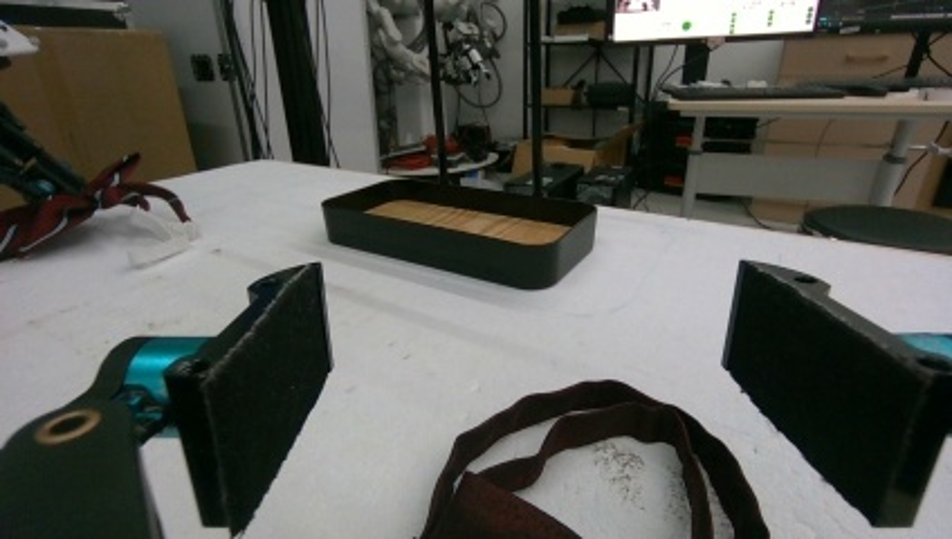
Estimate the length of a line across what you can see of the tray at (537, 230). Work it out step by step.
True size ≈ 19.7 cm
Edges: (325, 216), (590, 250)
Apparent size = √((590 - 325)² + (250 - 216)²) = 267 px
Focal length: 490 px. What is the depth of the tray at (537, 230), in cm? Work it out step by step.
Depth = focal length × true size / apparent size = 490 × 19.7 / 267 = 36.2 cm
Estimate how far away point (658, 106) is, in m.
2.61
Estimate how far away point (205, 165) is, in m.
2.30
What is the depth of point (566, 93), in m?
2.97
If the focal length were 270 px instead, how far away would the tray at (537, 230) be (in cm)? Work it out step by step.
Depth = focal length × true size / apparent size = 270 × 19.7 / 267 = 19.9 cm
